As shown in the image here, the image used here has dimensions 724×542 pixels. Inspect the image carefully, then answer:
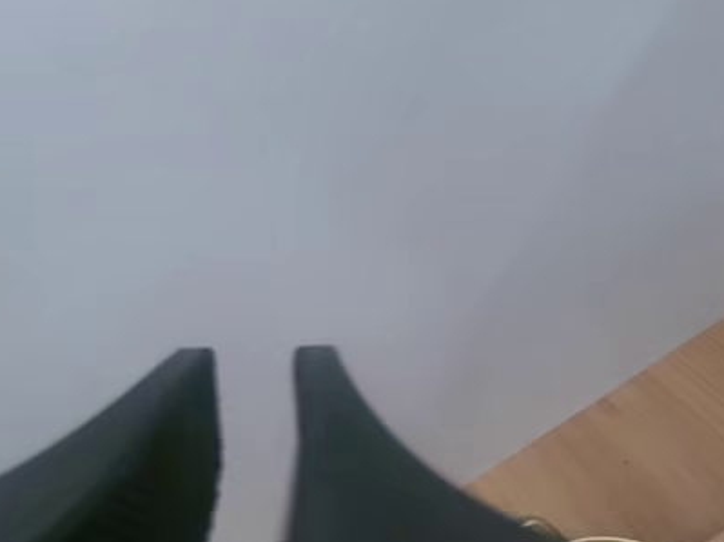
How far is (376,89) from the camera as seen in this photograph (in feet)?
1.21

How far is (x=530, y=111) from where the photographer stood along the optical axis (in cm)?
41.6

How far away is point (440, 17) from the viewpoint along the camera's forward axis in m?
0.36

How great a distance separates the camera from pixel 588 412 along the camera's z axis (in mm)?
646

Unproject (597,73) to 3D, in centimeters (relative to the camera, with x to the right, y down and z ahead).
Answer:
(14.1, -11.9, 41.9)

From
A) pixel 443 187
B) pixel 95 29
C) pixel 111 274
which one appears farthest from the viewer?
pixel 443 187

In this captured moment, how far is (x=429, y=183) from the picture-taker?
0.42 m

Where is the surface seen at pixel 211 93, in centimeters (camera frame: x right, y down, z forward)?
(-7.3, -8.6, 33.4)

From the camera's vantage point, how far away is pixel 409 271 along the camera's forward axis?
45.2 cm

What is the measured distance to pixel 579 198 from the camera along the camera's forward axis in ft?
1.56

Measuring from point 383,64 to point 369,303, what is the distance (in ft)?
0.52

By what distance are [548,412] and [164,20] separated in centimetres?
44.7

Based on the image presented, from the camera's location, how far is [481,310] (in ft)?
1.64

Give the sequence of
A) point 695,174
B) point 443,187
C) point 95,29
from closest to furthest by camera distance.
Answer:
point 95,29
point 443,187
point 695,174

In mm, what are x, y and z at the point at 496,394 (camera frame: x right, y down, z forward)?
(104, 95, 560)

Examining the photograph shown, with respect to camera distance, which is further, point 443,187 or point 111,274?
point 443,187

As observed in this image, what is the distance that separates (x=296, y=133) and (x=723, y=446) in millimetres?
441

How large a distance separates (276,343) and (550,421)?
282 millimetres

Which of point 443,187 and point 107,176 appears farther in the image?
point 443,187

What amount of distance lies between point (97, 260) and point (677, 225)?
1.342 ft

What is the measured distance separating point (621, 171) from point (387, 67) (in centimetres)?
20.0

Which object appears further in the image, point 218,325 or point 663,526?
point 663,526

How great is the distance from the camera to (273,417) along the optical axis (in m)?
0.48
